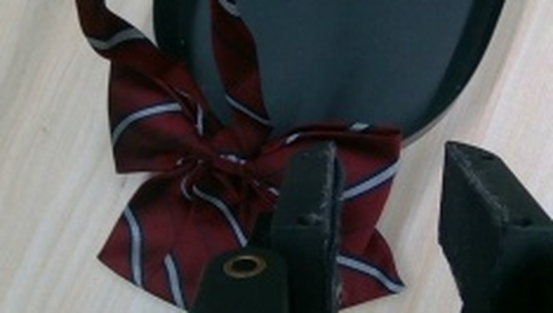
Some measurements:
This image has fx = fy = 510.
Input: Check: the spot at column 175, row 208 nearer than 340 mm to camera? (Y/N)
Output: Y
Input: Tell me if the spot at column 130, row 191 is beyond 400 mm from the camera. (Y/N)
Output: N
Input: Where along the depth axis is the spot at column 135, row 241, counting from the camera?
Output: 257 mm
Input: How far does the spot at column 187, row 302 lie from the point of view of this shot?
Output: 247 mm
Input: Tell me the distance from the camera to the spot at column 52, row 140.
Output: 280 mm
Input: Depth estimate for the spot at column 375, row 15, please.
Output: 244 mm
